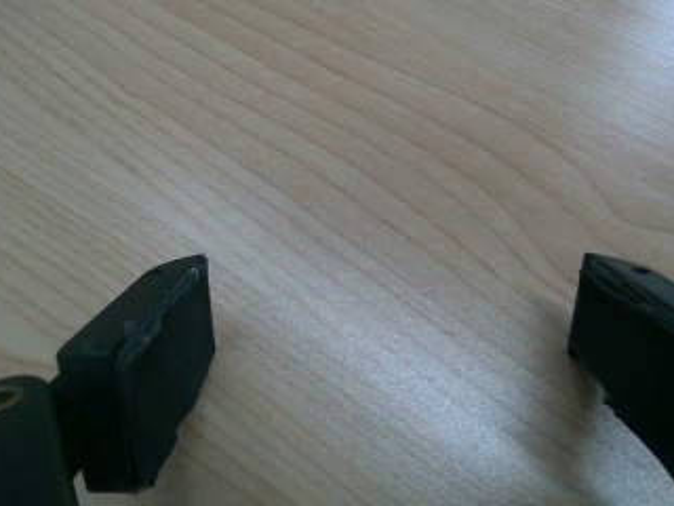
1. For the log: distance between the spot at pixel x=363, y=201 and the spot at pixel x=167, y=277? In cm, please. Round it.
6
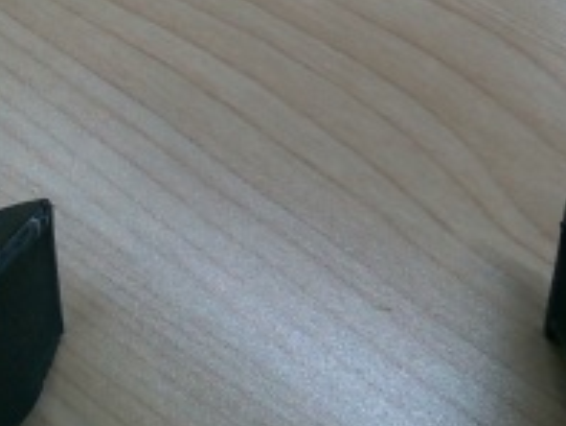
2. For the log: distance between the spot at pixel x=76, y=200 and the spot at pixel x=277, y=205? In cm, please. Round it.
4
